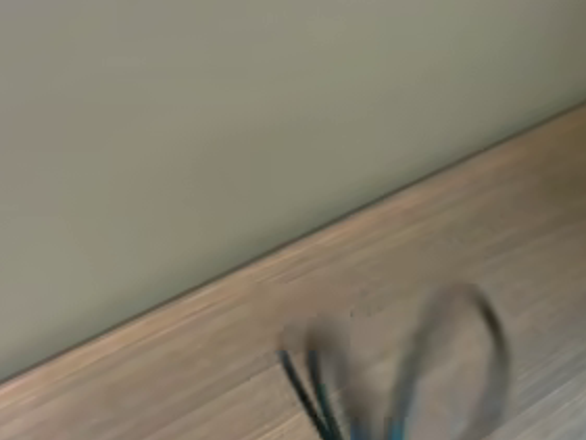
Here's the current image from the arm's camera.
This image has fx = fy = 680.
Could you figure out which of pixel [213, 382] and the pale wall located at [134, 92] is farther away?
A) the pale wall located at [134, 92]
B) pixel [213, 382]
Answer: B
